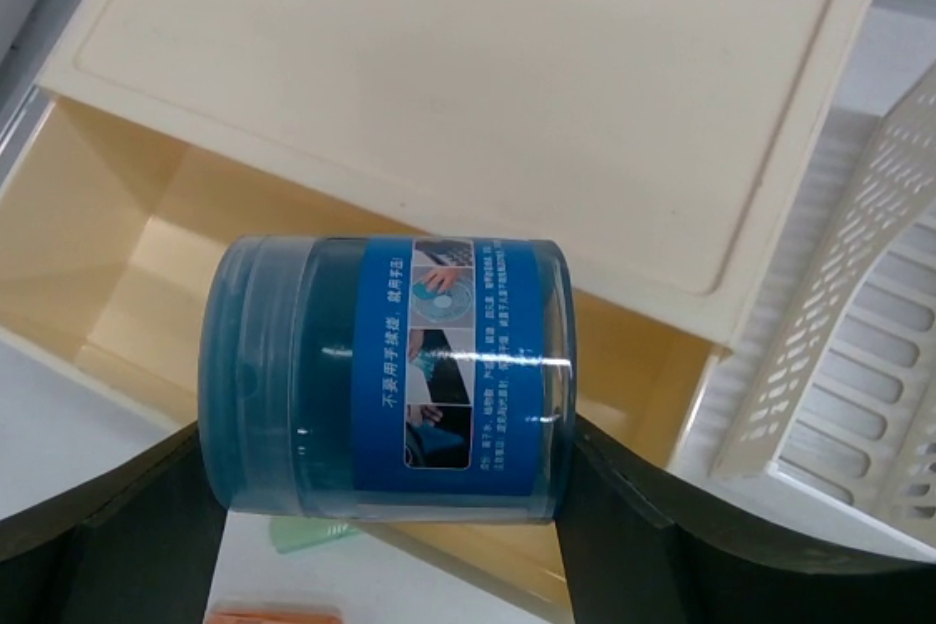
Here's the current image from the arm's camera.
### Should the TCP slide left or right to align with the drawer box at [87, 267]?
left

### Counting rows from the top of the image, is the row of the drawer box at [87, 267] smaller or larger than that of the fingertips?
smaller

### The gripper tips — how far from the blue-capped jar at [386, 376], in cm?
3.7 cm

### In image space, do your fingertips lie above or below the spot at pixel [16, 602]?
above

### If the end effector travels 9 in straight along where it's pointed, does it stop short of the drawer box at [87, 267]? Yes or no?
no

